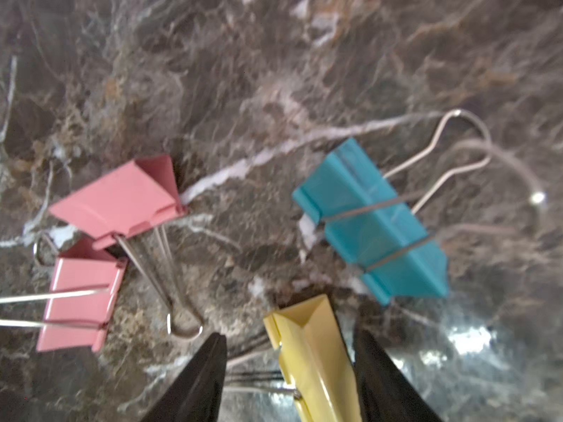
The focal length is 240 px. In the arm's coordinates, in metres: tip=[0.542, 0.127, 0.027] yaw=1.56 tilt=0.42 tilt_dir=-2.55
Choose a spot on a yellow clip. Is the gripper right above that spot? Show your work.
Yellow clip: pixel (313, 357)
Where the gripper would land: (287, 346)
Error right in the picture ≈ 0.011 m
Error up in the picture ≈ 0.002 m
Picture right, in the arm's axes = (cos(yaw), sin(yaw)) = (cos(1.56), sin(1.56)) = (0.011, 1.000)
Picture up, in the arm's axes = (-sin(yaw), cos(yaw)) = (-1.000, 0.011)
Move = error right * picture right + error up * picture up = 0.011 * (0.011, 1.000) + 0.002 * (-1.000, 0.011) = (-0.002, 0.011) m
New position = tip + move = (0.542, 0.127) + (-0.002, 0.011) = (0.540, 0.138) m
Distance to move = sqrt((-0.002)^2 + 0.011^2) = 0.011 m
Lined up (within 0.02 m)? 0.011 < 0.02, so yes
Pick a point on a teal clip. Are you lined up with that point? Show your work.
Teal clip: pixel (371, 219)
Where the gripper would land: (287, 346)
Error right in the picture ≈ 0.028 m
Error up in the picture ≈ 0.051 m
Picture right, in the arm's axes = (cos(yaw), sin(yaw)) = (cos(1.56), sin(1.56)) = (0.011, 1.000)
Picture up, in the arm's axes = (-sin(yaw), cos(yaw)) = (-1.000, 0.011)
Move = error right * picture right + error up * picture up = 0.028 * (0.011, 1.000) + 0.051 * (-1.000, 0.011) = (-0.051, 0.029) m
New position = tip + move = (0.542, 0.127) + (-0.051, 0.029) = (0.491, 0.156) m
Distance to move = sqrt((-0.051)^2 + 0.029^2) = 0.059 m
Lined up (within 0.02 m)? 0.059 >= 0.02, so no
